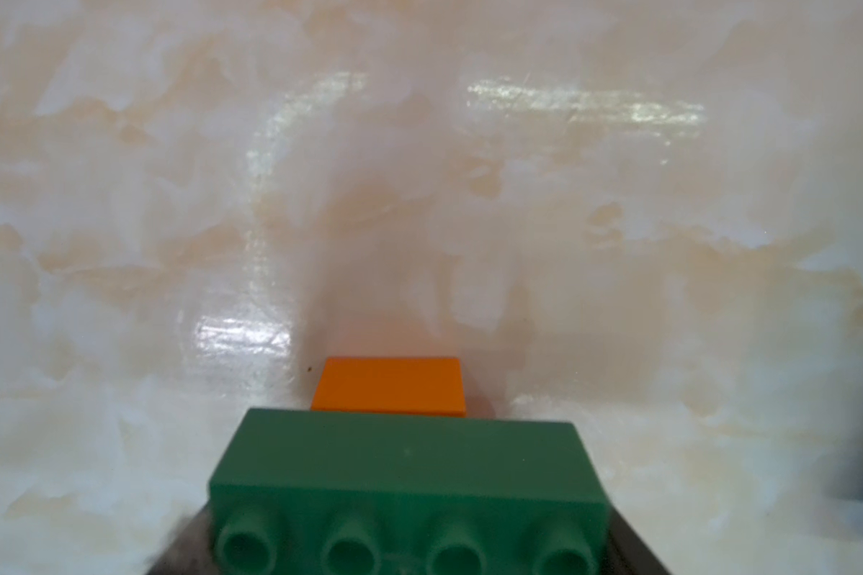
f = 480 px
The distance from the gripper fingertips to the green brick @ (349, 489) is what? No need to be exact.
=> About 3 cm from the green brick @ (349, 489).
